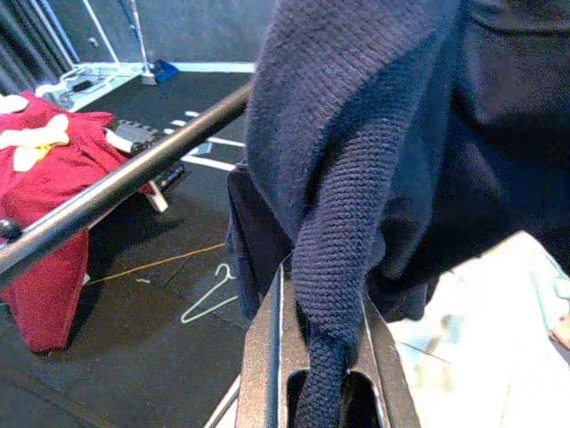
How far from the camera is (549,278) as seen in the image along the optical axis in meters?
1.120

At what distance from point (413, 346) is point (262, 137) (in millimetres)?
1111

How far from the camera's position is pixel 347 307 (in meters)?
0.068

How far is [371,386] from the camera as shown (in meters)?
0.064

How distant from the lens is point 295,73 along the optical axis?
2.69 inches

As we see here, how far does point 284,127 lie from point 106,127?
1.432 meters

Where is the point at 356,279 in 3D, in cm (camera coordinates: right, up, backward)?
(1.3, -1.2, -6.7)

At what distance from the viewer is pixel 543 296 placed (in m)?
1.084

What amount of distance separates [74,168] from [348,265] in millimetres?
1322

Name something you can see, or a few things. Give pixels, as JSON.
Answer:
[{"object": "rail", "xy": [134, 169]}]

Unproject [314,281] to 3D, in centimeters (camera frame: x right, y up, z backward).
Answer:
(0.5, -1.3, -6.9)

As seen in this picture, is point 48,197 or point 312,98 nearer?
point 312,98

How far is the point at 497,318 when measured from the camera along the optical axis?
106.2cm

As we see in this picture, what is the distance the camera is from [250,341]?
0.070 metres

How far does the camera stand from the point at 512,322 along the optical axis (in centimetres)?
104.5

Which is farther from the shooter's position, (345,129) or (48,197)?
(48,197)
